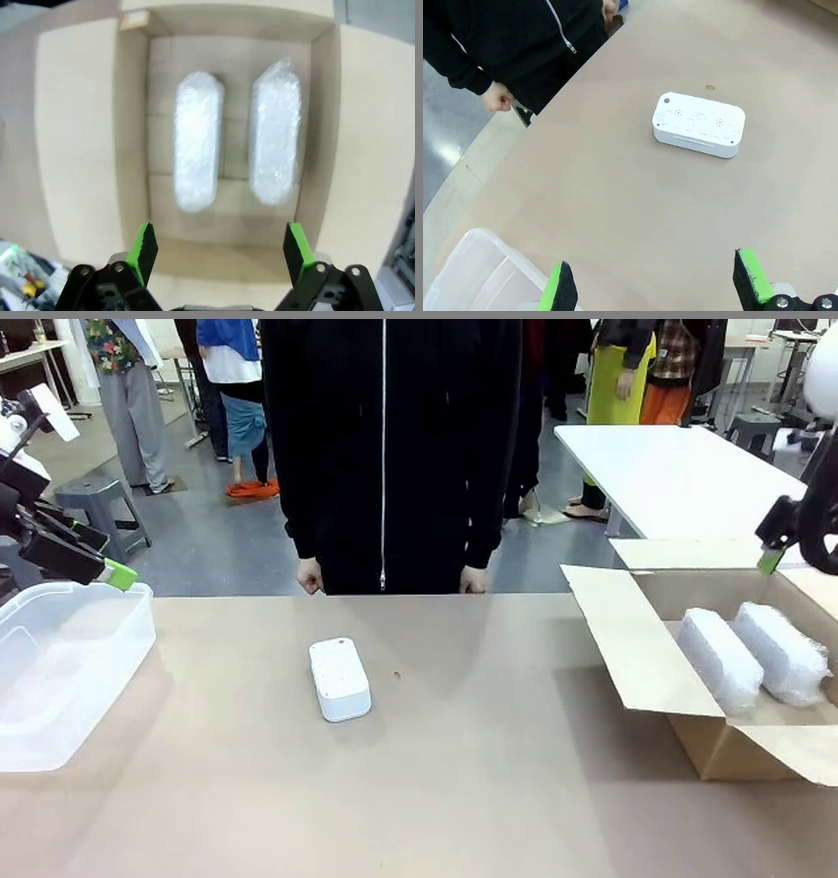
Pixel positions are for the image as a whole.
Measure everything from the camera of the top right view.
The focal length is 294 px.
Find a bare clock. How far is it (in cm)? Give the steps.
Position in the image: (698, 124)
Opposite edges: (653, 113), (743, 135)
Size in the image = √((743 − 653)² + (135 − 113)²) = 93 px
True size ≈ 13.8 cm
Depth = focal length × true size ÷ size in the image = 294 × 13.8 ÷ 93 = 43.6 cm
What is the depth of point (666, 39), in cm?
54.4
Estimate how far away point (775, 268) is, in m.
0.385
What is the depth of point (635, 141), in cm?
48.2
